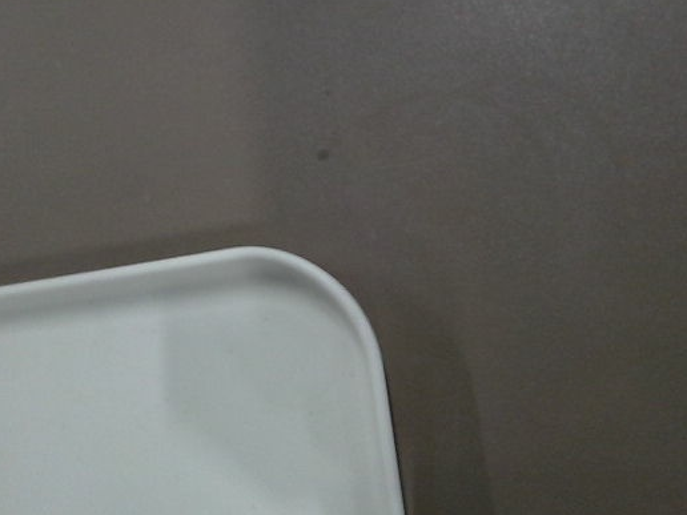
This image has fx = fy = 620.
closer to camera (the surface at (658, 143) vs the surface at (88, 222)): the surface at (658, 143)
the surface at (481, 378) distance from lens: 15.8 cm
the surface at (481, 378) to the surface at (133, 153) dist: 11.8 cm
